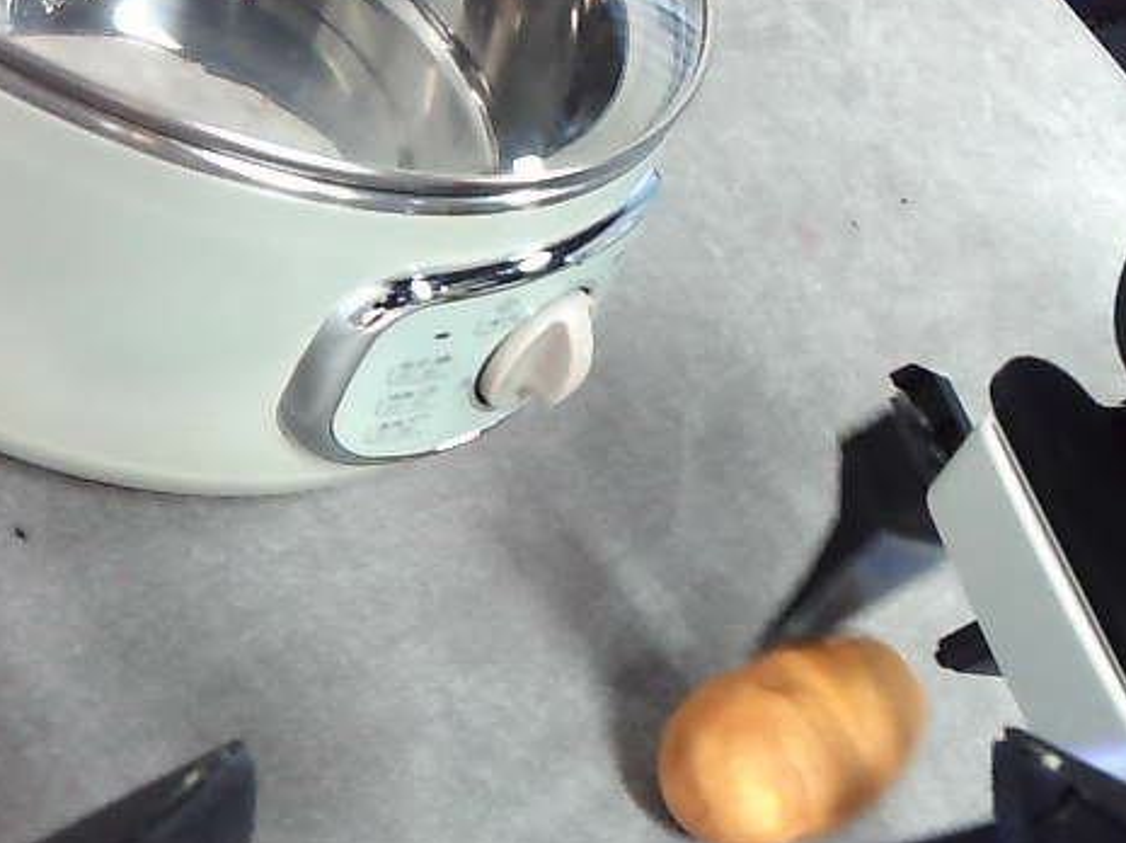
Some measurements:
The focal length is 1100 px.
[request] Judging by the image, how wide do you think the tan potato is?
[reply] 0.056m
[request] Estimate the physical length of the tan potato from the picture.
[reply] 0.092m
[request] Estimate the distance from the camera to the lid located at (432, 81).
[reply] 0.383m
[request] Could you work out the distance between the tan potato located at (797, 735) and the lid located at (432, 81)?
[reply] 0.254m
